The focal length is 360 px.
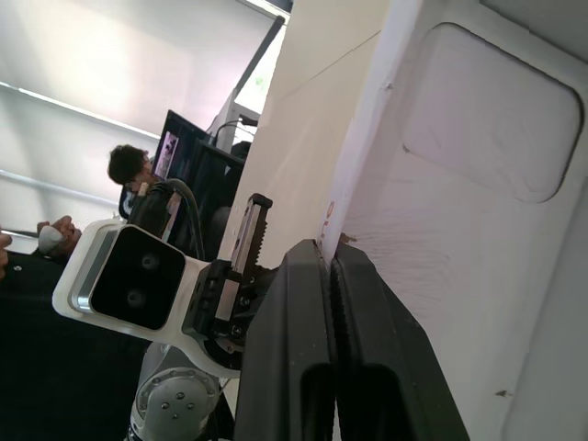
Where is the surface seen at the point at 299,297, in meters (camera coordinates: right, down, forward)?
(0.002, 0.014, 0.067)

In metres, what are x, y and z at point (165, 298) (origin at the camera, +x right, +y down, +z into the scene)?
(-0.063, 0.040, 0.184)

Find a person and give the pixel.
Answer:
[134, 169]

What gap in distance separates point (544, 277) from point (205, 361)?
0.158m

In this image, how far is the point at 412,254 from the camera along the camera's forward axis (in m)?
0.128

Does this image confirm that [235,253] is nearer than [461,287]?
No

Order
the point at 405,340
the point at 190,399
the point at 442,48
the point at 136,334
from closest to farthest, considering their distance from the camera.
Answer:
the point at 405,340 < the point at 442,48 < the point at 136,334 < the point at 190,399

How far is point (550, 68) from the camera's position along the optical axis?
0.435 feet

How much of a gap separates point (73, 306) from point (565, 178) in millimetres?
211

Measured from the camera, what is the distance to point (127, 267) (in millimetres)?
171

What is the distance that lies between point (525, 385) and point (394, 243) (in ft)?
0.305

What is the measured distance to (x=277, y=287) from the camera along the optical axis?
7.2 centimetres

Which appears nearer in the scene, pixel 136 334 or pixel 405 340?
pixel 405 340

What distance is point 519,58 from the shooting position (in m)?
0.131

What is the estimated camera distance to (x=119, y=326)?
0.167m

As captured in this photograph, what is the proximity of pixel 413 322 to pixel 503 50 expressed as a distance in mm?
116

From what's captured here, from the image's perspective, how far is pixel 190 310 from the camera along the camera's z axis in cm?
18.3

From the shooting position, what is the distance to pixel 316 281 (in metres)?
0.071
